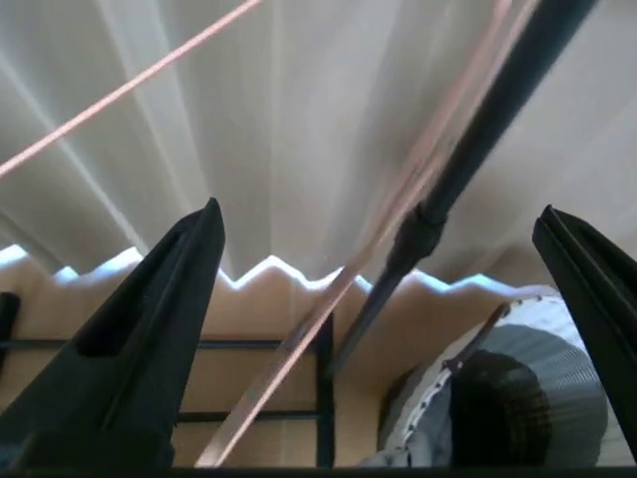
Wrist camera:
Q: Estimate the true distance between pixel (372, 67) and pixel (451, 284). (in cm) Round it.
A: about 72 centimetres
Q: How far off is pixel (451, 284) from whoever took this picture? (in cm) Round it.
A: about 112 centimetres
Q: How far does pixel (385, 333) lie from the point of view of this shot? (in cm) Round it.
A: about 105 centimetres
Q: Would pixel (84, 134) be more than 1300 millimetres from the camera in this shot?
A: no
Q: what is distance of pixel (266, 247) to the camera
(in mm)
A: about 1031 millimetres
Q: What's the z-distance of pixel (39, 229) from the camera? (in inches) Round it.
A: about 35 inches
